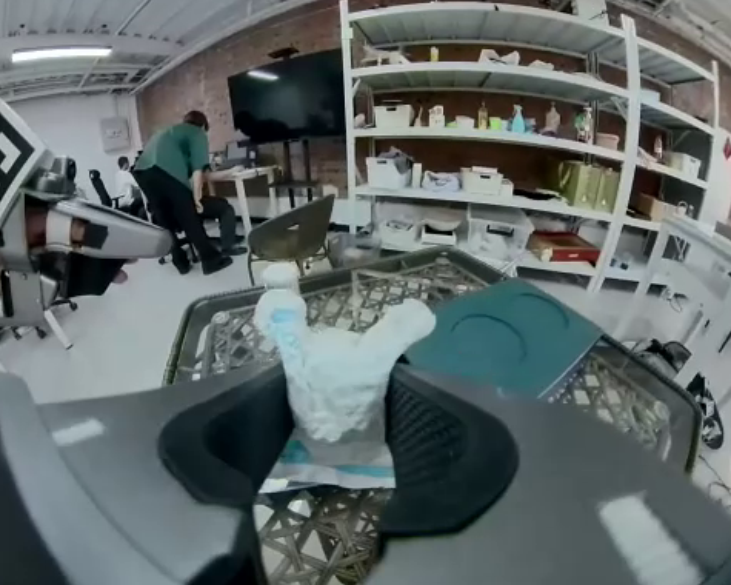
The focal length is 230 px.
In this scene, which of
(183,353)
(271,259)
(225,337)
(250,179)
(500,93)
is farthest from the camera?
(250,179)

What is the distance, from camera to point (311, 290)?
1.511 feet

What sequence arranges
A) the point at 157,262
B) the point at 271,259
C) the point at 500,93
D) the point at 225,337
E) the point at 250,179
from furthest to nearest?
1. the point at 250,179
2. the point at 157,262
3. the point at 500,93
4. the point at 271,259
5. the point at 225,337

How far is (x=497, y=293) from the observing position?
30.7 centimetres

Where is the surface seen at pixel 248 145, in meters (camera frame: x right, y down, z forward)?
(-1.071, -1.334, 1.691)

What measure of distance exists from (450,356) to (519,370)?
71 mm

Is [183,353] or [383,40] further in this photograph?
[383,40]

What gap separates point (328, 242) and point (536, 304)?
1674mm

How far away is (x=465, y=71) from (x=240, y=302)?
1.707 metres

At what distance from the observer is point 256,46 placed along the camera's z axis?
4.790 ft

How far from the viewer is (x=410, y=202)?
2062mm

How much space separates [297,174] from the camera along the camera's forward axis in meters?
2.189

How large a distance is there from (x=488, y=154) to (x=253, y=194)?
261.2 cm

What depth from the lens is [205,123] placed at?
1312 millimetres

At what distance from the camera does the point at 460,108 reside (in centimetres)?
150.7

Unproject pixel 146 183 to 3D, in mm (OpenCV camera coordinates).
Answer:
(-1428, -657, 1017)

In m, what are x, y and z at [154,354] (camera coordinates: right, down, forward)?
(-1.170, 0.409, 1.017)

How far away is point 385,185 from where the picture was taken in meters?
1.481

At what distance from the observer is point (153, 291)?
1425 millimetres

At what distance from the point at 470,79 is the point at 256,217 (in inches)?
107.22

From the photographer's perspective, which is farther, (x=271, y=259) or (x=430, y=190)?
(x=430, y=190)

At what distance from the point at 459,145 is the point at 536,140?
2.358ft

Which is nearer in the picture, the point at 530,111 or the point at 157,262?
the point at 530,111
